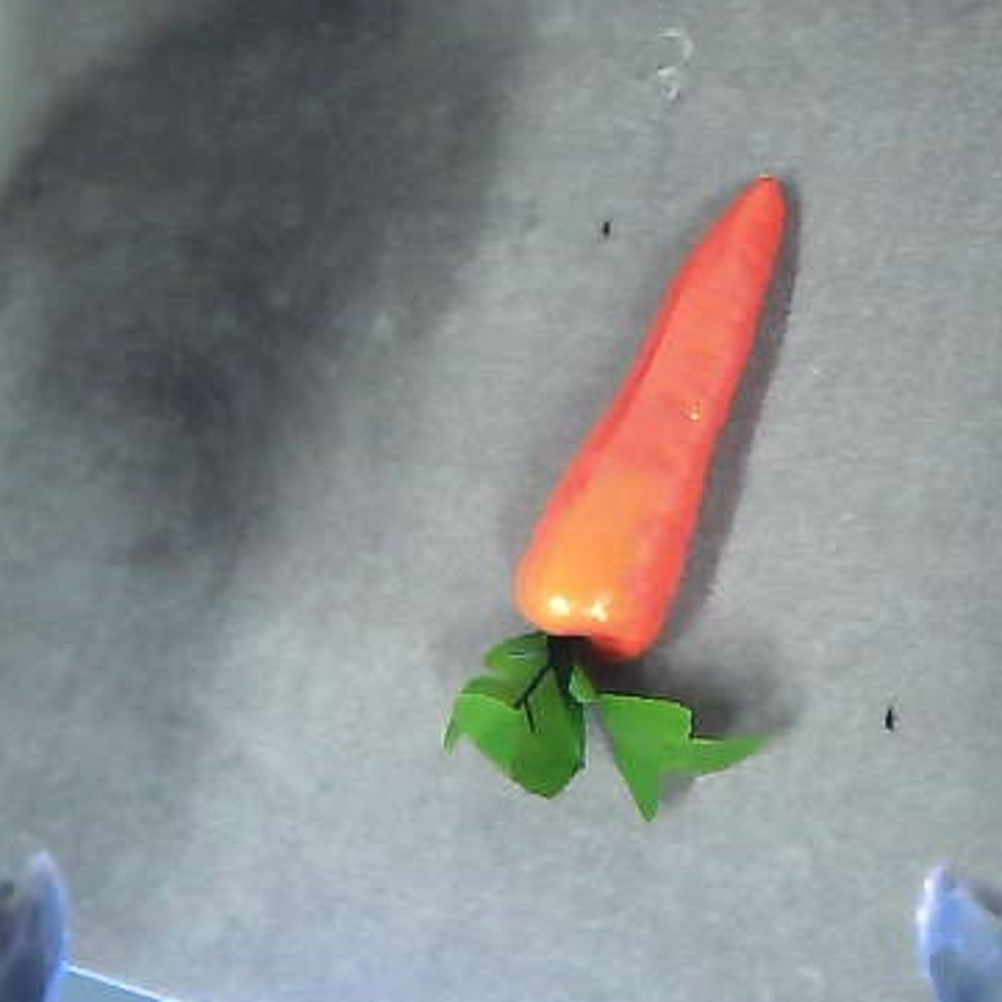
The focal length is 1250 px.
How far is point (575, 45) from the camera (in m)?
0.386
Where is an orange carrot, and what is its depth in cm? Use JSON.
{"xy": [600, 570], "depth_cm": 32.3}
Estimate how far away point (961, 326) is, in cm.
33.5
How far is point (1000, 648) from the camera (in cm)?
32.0
